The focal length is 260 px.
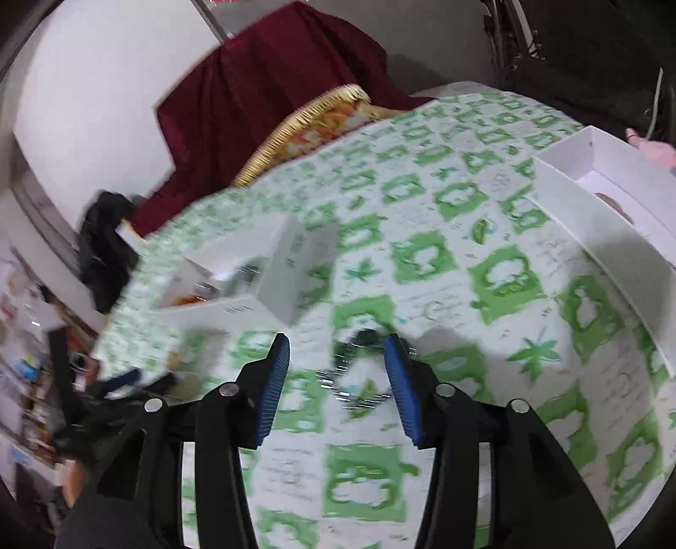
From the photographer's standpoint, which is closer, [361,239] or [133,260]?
[361,239]

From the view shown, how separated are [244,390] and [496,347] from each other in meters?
0.12

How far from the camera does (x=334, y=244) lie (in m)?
0.23

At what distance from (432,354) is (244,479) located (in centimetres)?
14.2

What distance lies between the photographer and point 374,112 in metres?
0.40

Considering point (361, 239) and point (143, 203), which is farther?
point (143, 203)

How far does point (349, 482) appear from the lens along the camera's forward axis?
101mm

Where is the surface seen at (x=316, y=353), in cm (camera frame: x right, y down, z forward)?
(-1.3, 5.1, 16.6)

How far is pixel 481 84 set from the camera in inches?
16.47

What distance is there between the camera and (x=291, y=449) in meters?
0.13

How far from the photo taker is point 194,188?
1.600ft

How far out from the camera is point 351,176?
30.7cm

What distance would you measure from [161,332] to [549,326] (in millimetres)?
400

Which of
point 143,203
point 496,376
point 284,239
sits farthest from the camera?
point 143,203

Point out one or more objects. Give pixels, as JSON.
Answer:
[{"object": "bracelet", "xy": [359, 372]}]

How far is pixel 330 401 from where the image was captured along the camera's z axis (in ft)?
0.46

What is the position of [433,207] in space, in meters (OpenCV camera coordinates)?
(0.082, -0.058, 0.203)

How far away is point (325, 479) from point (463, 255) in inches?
6.30
